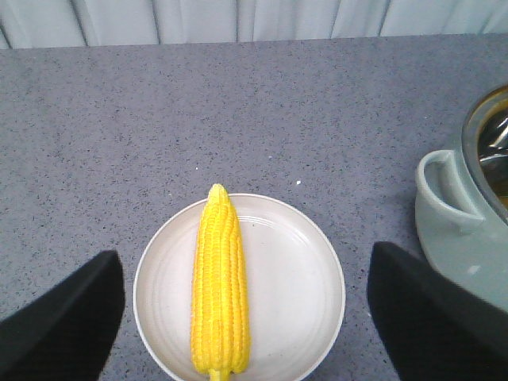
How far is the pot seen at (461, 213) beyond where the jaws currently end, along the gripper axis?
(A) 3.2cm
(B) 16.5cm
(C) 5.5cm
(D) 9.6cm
B
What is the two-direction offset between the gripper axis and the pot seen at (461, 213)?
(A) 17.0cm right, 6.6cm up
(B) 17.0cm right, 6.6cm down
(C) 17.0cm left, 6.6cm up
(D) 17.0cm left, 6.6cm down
B
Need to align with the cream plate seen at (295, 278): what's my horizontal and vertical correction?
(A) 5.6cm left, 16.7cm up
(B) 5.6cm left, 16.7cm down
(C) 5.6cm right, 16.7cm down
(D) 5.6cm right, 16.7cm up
C
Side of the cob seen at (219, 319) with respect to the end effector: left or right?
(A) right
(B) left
B
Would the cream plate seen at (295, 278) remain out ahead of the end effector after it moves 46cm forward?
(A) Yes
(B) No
B
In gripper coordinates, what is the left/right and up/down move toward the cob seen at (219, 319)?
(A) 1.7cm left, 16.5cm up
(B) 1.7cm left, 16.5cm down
B
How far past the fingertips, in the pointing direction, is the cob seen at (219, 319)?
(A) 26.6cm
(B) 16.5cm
B
